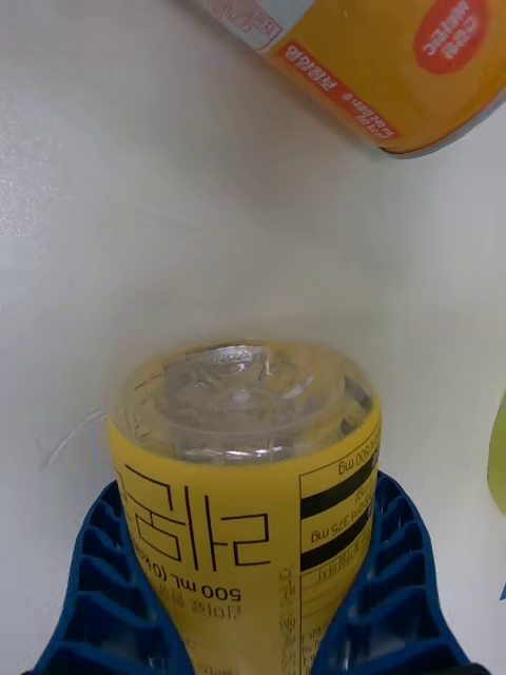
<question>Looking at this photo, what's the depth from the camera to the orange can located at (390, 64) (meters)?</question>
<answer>0.083 m</answer>
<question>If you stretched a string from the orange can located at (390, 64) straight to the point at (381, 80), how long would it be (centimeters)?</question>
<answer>0.4 cm</answer>
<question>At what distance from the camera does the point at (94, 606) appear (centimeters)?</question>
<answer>8.6 cm</answer>
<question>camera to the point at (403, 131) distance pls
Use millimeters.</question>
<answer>97 mm</answer>
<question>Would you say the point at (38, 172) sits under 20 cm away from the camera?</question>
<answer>Yes</answer>
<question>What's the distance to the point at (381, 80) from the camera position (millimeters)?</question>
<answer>86 mm</answer>
